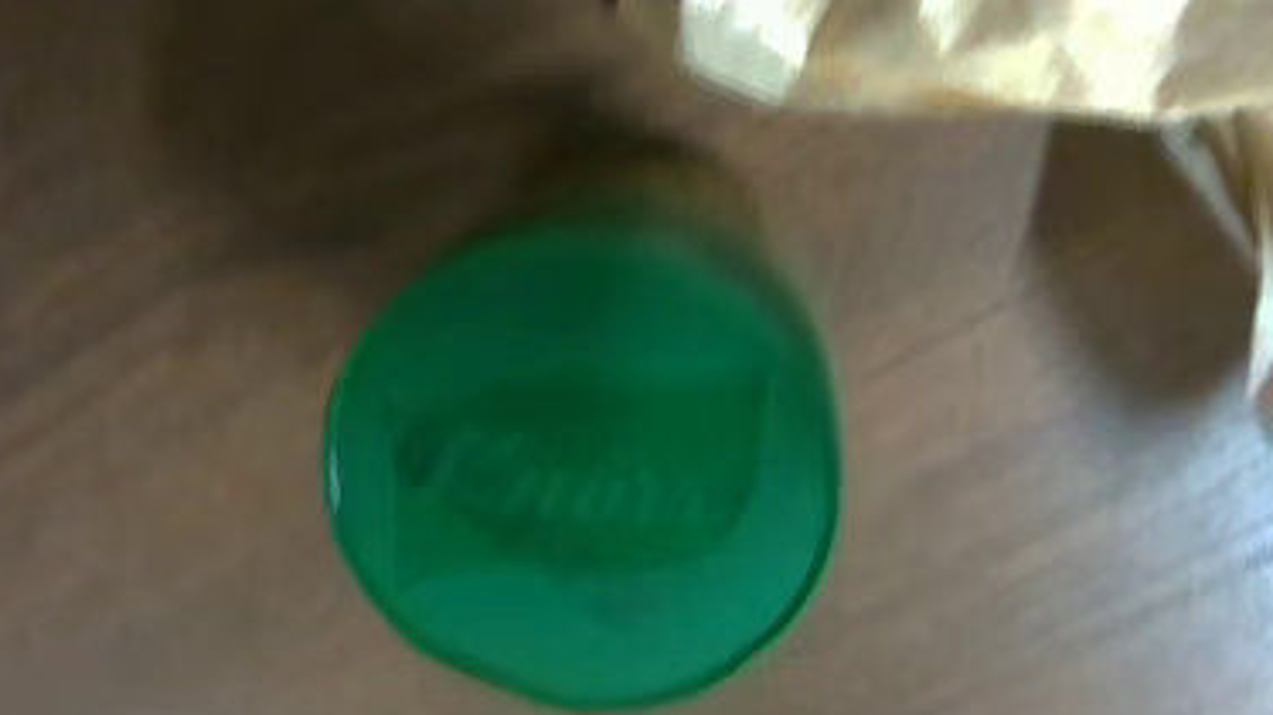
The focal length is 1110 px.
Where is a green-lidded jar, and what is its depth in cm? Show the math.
Position in the image: (583, 457)
Opposite edges: (453, 252), (730, 668)
Size in the image = √((730 - 453)² + (668 - 252)²) = 500 px
Physical size ≈ 6.4 cm
Distance from the camera = focal length · physical size / size in the image = 1110 · 6.4 / 500 = 14.2 cm
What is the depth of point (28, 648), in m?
0.24
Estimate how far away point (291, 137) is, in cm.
20.8
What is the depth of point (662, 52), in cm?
20.1
